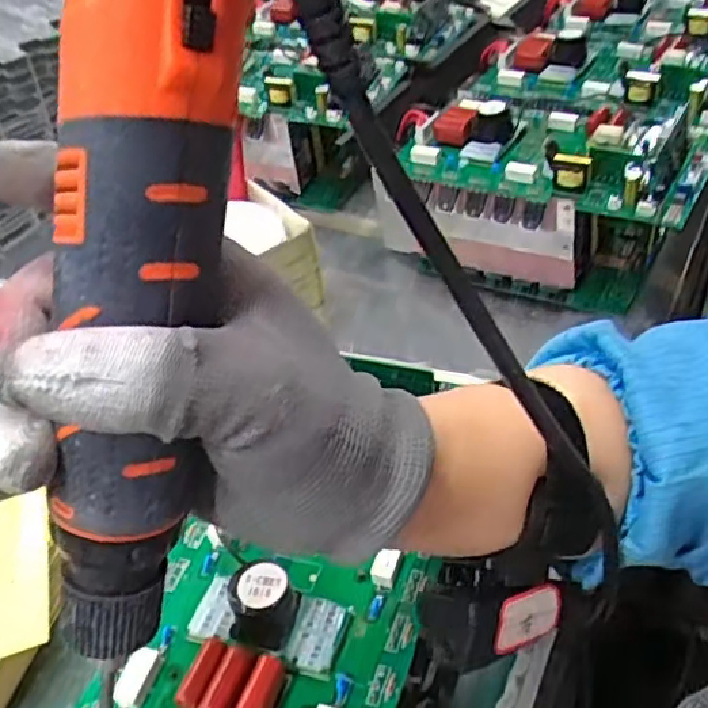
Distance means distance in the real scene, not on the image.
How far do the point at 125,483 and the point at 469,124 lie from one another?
482 mm

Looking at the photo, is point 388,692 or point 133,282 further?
point 388,692

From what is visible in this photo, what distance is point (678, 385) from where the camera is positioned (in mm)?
295

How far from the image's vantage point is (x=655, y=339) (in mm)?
333

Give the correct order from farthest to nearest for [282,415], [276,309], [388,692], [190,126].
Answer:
[388,692]
[276,309]
[282,415]
[190,126]

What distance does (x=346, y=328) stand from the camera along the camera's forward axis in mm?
598

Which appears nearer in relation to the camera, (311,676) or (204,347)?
(204,347)

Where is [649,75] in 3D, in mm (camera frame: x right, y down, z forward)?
(250, -236, 637)

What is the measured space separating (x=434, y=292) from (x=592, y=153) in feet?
0.54

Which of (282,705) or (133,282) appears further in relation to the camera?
(282,705)

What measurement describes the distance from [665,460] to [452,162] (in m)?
0.36

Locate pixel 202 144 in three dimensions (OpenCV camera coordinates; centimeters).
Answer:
(-3.4, -4.8, 17.7)

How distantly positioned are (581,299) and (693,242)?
121 millimetres

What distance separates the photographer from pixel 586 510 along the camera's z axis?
0.28m

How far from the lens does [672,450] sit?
0.28 meters

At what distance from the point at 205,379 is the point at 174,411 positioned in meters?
0.01

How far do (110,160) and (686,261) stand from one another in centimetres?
56.2

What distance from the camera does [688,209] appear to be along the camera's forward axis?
521 mm

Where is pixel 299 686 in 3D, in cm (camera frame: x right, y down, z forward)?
(-2.2, 13.5, 30.6)

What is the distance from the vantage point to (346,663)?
308 mm

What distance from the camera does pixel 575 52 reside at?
0.69 meters

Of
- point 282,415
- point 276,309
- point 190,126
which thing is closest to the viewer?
point 190,126

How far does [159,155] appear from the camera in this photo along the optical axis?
0.566 ft
